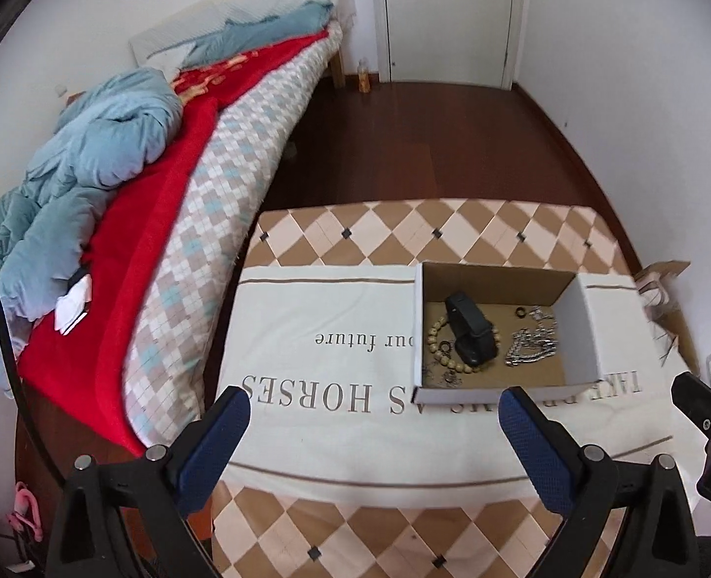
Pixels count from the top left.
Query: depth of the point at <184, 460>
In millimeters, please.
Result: 64mm
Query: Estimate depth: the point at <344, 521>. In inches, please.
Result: 8.7in
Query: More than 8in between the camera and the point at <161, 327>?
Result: Yep
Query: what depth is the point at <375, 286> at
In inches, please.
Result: 13.8in
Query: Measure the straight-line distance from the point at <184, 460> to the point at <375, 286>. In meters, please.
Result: 0.299m
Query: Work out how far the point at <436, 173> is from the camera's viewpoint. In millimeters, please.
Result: 1114mm
